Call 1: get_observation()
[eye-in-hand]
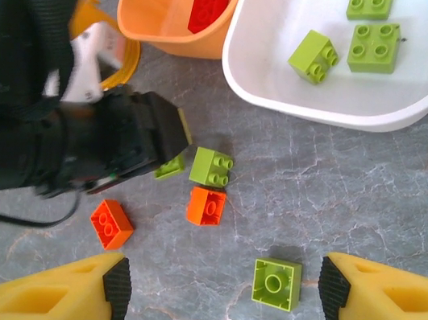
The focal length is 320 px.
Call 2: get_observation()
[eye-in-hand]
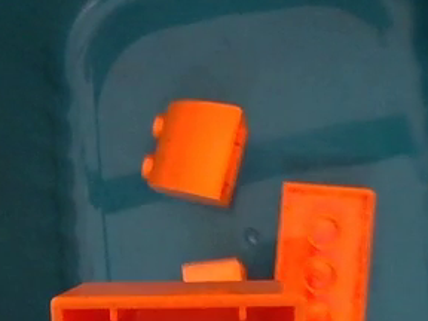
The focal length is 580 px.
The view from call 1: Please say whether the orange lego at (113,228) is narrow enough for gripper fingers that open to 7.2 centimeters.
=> Yes
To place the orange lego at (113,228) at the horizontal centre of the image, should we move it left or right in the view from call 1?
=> Right
